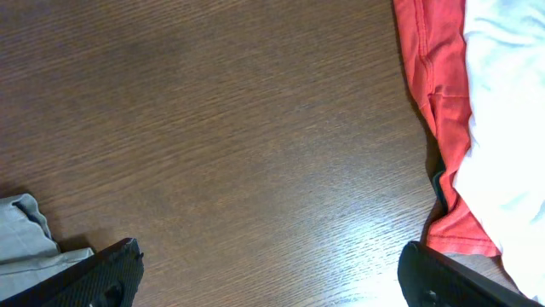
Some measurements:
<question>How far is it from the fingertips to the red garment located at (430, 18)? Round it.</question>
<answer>I estimate 9 inches.</answer>
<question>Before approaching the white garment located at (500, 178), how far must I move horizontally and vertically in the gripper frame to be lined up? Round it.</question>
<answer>Shift 8 inches to the right and 2 inches down.</answer>
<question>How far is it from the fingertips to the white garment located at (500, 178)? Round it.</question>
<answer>I estimate 9 inches.</answer>
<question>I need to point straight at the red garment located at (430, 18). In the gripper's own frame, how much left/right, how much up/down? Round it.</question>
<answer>In the gripper frame, pointing the fingers straight at the red garment located at (430, 18) calls for a shift of 5 inches to the right and 3 inches up.</answer>
